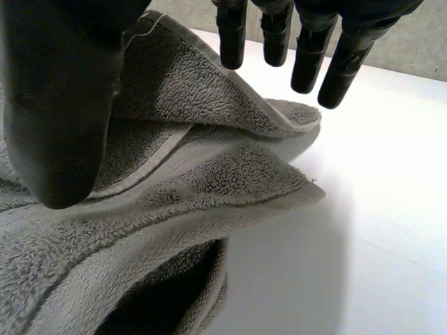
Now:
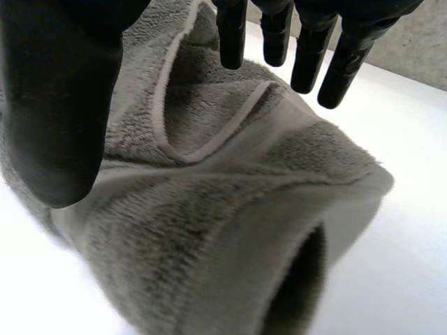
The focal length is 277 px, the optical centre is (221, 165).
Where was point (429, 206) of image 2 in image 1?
[323, 163]
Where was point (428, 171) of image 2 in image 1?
[323, 133]
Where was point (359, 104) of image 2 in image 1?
[265, 85]
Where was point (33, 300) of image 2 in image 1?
out of view
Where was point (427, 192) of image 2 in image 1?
[321, 152]
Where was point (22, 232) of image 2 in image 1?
out of view
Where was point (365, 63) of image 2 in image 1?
hidden
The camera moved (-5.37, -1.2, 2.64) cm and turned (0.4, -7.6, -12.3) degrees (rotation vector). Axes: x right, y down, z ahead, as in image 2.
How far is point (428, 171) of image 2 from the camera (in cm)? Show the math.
Same point in image 1: (323, 133)
Lens distortion: small
With the camera's turn undone = (323, 133) rotated by (-0.4, 7.6, 12.3) degrees = (371, 161)
Disparity in x = 371 − 428 = -57 px
Pixels from centre = 371 − 221 = 150 px
Depth = (focal length × move right − pixels from centre × move ahead) / disparity = (277 × (-5.37) − 150 × 2.64) / (-57) = (-1487.49 − 396) / (-57) = -1883.49 / (-57) = 33.0 cm
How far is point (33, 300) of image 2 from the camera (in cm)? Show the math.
Same point in image 1: out of view, so can't triangulate
Depth ≈ 18.9 cm
